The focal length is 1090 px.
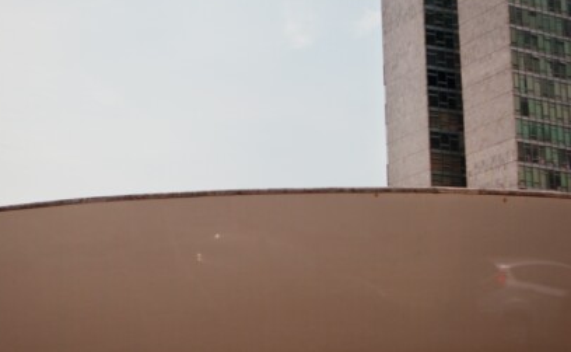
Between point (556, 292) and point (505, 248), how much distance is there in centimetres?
95

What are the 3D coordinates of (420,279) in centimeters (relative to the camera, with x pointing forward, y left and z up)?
(1420, -176, -135)

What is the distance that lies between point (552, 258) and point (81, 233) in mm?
6268

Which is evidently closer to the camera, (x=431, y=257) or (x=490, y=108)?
(x=431, y=257)

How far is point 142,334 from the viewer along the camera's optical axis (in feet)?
48.0

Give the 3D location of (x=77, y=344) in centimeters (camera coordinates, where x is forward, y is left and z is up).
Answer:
(1485, 285, -231)

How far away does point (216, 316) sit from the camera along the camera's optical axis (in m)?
14.4

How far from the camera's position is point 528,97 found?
65.9 m

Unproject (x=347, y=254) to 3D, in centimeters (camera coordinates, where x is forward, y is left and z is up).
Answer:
(1414, -81, -102)

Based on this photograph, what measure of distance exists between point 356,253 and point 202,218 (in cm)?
207

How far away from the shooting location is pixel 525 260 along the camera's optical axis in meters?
14.3

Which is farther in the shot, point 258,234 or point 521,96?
point 521,96

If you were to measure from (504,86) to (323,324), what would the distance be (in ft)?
176

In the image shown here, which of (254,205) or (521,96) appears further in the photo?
(521,96)

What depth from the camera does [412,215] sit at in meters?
14.1

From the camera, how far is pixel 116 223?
14449mm

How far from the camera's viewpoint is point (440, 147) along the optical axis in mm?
70104

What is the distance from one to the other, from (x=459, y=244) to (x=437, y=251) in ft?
1.00

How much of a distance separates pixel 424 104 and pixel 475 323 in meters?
57.0

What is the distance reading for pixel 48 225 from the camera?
14685 mm

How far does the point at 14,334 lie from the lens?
1512cm
